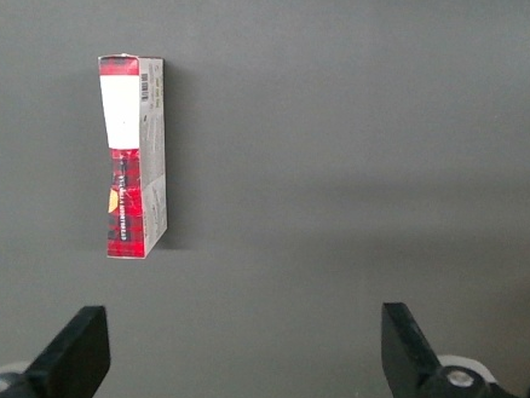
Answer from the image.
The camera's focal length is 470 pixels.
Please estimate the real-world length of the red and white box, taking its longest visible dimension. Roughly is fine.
200 millimeters
